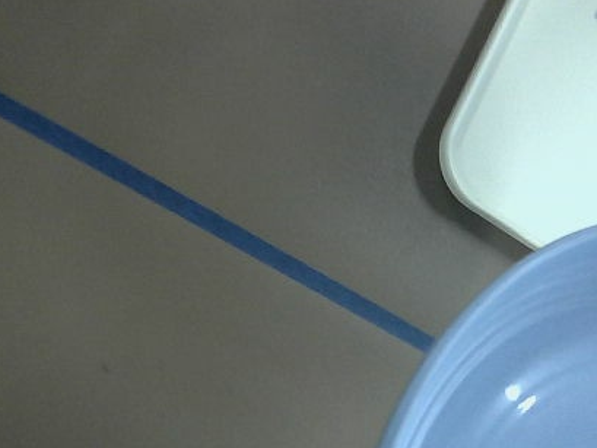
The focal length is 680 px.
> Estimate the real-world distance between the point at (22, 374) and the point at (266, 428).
Estimated: 113 millimetres.
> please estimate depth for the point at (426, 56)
Looks like 369 millimetres.
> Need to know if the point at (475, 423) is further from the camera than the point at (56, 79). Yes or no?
No.
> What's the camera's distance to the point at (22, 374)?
About 286 millimetres from the camera.
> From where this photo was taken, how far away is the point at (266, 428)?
It's about 319 millimetres away.
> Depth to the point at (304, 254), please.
That's 334 millimetres.
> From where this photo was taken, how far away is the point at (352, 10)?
Maybe 357 millimetres.
